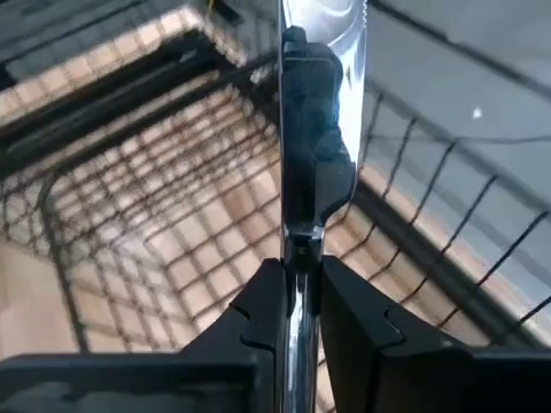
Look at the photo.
Is the basket @ x=183, y=162 or is pixel x=476, y=37 the farther one from the camera?
pixel x=476, y=37
In three-dimensional space, how far apart are the basket @ x=183, y=162 and pixel x=99, y=165?
10.2 cm
Compute the depth of pixel x=169, y=69 in camera coordinates.
47.1 cm
From the camera, how far is pixel x=436, y=312?
27.2 cm
Determine the distance from pixel x=243, y=224 to pixel x=476, y=37.
192.3 cm
